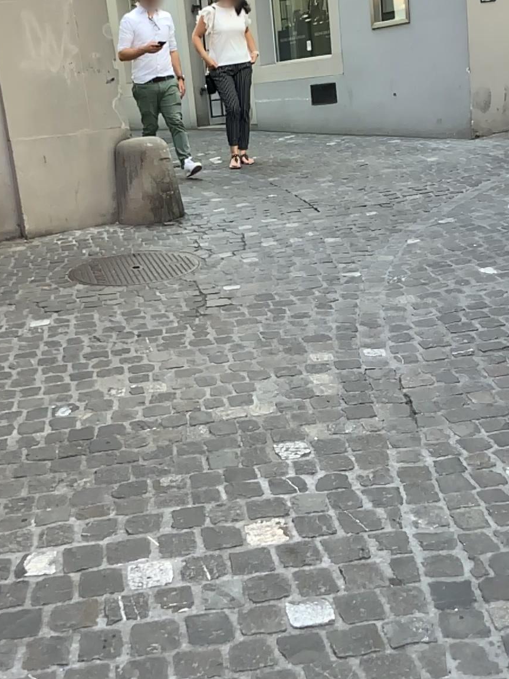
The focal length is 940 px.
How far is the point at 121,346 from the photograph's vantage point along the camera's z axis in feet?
12.4

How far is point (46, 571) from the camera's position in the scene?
7.62 ft

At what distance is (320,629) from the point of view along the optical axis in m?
2.06

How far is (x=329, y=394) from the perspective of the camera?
10.5 ft

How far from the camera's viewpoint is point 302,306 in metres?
4.10

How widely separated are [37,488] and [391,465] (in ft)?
3.34

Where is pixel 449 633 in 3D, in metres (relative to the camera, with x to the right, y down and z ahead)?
(0.40, 0.61, 2.02)

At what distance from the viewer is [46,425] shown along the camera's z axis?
3131mm

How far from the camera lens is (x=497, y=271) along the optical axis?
431 cm

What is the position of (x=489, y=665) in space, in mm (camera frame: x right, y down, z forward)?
(459, 637, 1920)

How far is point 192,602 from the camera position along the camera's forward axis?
2.18 m

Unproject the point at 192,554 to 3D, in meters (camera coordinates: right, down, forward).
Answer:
(-0.15, 0.53, 2.37)

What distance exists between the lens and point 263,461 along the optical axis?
9.20 feet
